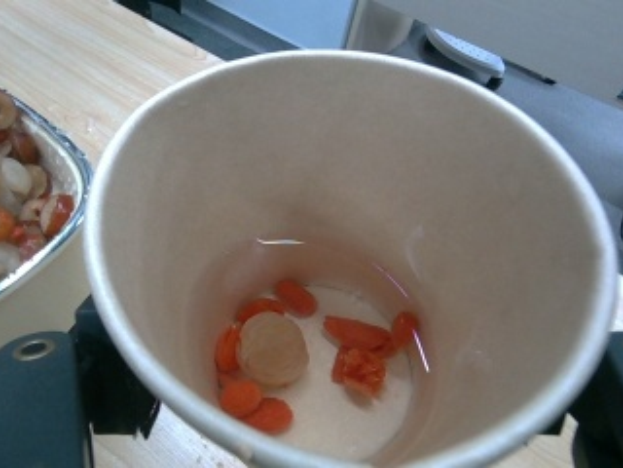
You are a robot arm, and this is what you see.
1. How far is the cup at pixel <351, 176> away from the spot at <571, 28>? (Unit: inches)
52.7 in
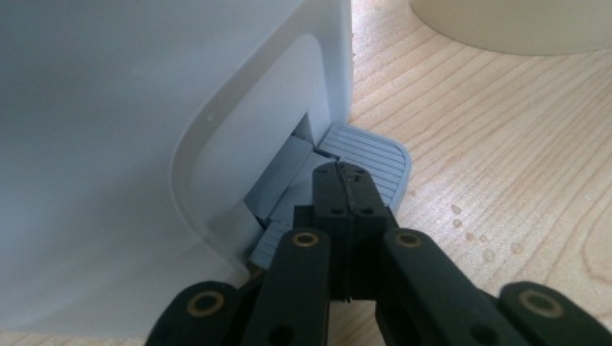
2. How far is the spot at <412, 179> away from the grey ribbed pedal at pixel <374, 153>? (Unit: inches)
0.8 in
